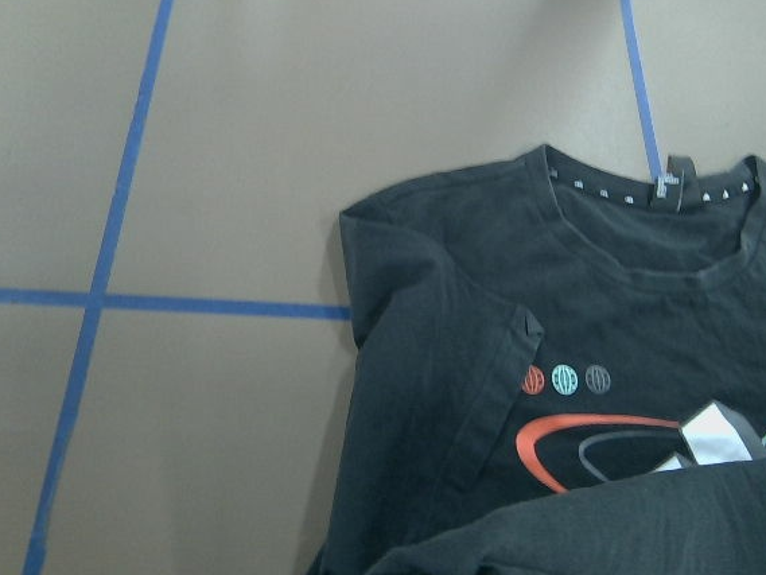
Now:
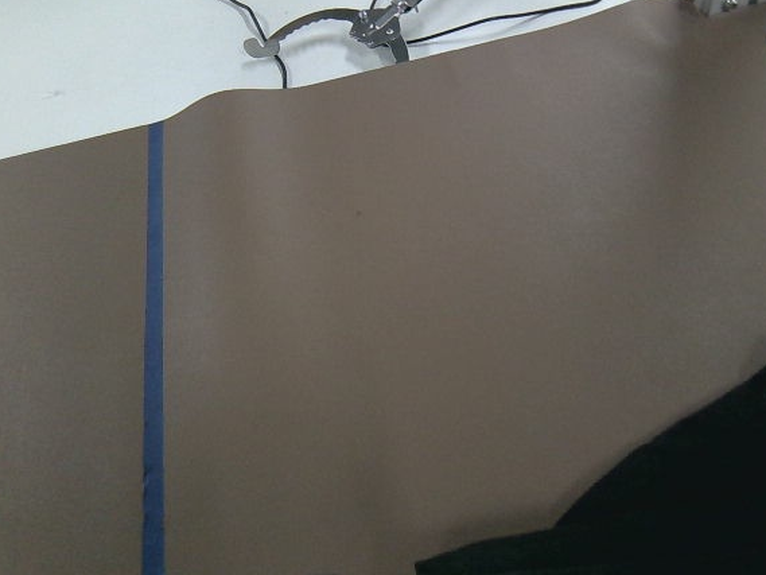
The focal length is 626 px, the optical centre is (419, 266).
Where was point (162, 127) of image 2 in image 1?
out of view
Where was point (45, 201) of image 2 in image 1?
out of view
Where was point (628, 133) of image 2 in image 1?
[506, 5]
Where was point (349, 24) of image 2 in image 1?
out of view
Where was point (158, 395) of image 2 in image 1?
[154, 57]
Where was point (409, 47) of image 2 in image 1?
out of view
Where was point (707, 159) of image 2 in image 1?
[546, 36]
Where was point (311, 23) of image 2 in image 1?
out of view
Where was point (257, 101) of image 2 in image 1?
out of view
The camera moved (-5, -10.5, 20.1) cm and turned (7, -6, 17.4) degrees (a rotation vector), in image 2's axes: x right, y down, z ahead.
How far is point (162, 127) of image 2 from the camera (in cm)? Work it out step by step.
Match in image 1: out of view, so can't triangulate
Estimated depth: about 41.8 cm
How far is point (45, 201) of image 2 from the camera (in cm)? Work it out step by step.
Match in image 1: out of view, so can't triangulate
Estimated depth: about 39.6 cm
